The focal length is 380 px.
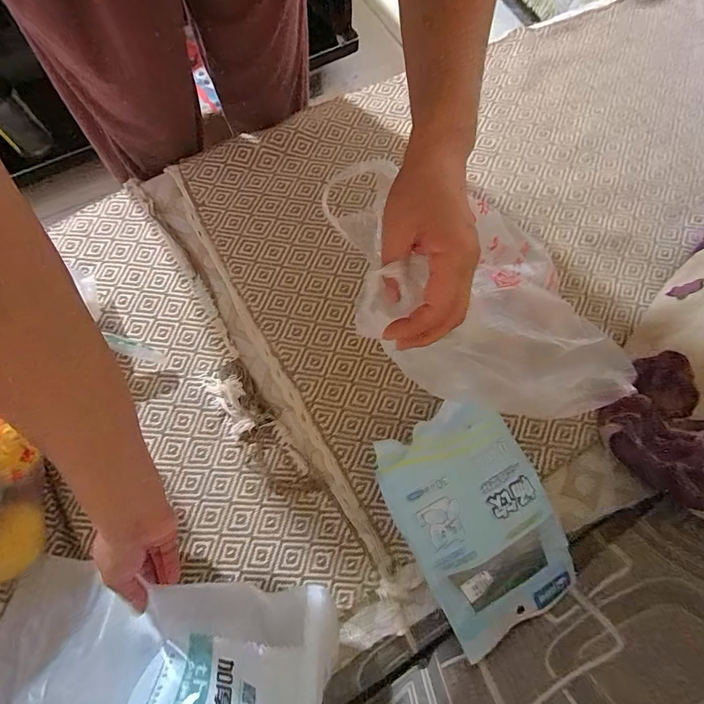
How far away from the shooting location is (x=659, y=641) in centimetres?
32.6

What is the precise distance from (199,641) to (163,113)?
60.4 centimetres

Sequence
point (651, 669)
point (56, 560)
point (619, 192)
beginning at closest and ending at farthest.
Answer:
point (651, 669) → point (56, 560) → point (619, 192)

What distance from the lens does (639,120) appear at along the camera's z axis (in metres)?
0.594

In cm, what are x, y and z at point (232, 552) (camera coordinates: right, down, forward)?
(-13.1, 22.0, 41.5)

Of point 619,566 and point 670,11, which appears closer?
point 619,566

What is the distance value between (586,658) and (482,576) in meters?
0.104

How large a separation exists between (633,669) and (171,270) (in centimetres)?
63.3

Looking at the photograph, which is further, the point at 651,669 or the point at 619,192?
the point at 619,192

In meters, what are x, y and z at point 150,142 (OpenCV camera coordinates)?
(-0.276, -0.287, 0.517)

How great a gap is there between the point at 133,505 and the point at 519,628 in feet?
1.333

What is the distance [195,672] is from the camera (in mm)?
355

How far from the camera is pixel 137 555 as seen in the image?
0.323 metres

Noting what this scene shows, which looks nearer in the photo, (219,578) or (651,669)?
(651,669)

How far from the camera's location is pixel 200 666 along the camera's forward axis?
35.8 centimetres

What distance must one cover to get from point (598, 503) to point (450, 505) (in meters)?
0.208

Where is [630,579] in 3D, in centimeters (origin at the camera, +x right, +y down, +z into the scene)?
(28.6, 23.3, 38.7)

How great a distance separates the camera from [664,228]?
53.6 centimetres

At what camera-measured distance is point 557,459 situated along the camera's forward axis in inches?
17.74

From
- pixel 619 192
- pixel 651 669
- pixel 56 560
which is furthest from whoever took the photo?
pixel 619 192

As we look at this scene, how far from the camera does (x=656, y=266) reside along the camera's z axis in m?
0.520

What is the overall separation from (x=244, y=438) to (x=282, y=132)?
43.4cm

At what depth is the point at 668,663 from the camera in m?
0.310
